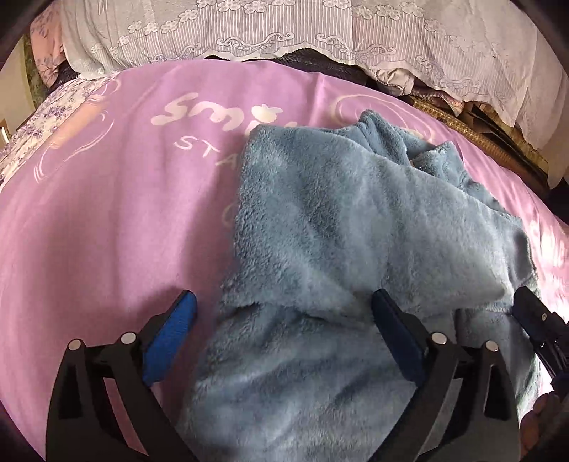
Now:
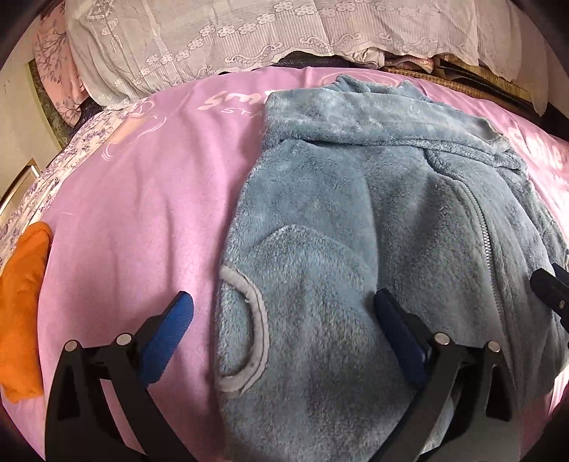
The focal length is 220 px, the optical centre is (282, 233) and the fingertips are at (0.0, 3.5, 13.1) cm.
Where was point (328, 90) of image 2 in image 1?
[356, 145]
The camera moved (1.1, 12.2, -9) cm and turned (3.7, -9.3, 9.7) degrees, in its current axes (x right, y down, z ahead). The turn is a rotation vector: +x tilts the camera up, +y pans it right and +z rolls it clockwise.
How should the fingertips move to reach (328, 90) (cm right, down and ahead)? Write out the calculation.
Match in image 1: (356, 145)
Lens distortion: too large to triangulate
Depth ≈ 24.1 cm
Right of the camera ≈ 6.1 cm
Down from the camera ≈ -19.0 cm
Offset = (right, down, depth) − fingertips = (6.1, -19.0, 24.1) − (0.0, 3.5, 13.1) = (6.1, -22.5, 11.0) cm
Between the fingers? no
